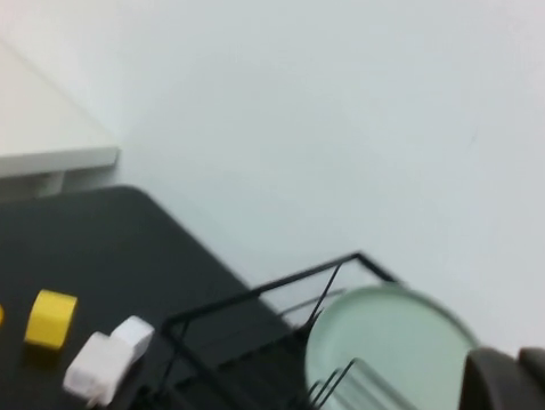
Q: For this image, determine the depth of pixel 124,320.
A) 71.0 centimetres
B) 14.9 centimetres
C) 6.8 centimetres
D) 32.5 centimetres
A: A)
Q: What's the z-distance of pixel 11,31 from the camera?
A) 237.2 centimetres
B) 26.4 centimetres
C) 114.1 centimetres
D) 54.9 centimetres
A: C)
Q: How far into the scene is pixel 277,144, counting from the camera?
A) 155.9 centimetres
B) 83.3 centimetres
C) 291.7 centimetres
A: B)
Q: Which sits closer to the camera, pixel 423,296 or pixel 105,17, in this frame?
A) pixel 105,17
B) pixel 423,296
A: B)
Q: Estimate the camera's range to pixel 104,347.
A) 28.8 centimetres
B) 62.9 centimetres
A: B)
